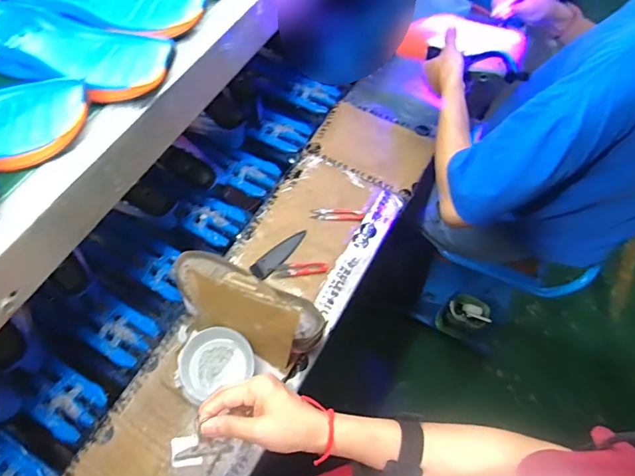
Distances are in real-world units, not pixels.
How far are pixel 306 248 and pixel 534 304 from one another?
1.116m

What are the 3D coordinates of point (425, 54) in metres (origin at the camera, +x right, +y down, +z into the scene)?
(0.207, -0.357, 0.872)

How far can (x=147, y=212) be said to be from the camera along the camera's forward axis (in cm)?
81.0

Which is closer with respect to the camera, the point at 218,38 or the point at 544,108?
the point at 218,38

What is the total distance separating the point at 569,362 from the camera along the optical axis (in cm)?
147.6

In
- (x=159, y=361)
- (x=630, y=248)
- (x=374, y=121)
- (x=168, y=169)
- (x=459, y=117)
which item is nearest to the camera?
(x=159, y=361)

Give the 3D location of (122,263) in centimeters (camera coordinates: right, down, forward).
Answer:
(-40.5, 5.3, 84.7)

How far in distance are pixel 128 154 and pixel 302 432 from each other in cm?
34.6

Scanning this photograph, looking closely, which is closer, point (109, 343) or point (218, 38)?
point (218, 38)

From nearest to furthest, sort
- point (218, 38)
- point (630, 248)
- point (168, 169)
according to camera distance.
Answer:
point (218, 38)
point (168, 169)
point (630, 248)

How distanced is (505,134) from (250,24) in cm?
39.0

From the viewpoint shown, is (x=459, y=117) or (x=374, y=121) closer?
(x=459, y=117)

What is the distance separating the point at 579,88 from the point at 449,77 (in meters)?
0.235

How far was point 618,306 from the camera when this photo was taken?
5.517 feet

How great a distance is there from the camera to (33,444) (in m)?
0.802

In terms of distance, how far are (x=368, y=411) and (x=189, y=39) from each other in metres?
1.340

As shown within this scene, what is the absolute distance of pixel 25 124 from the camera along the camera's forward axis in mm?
409

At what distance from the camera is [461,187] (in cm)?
67.5

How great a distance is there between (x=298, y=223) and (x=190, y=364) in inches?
13.12

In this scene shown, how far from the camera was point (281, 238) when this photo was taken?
0.820 m

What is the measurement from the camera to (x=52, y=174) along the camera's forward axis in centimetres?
40.3

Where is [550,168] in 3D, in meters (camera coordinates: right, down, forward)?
(0.322, -0.096, 0.633)

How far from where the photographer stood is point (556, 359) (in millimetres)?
1456
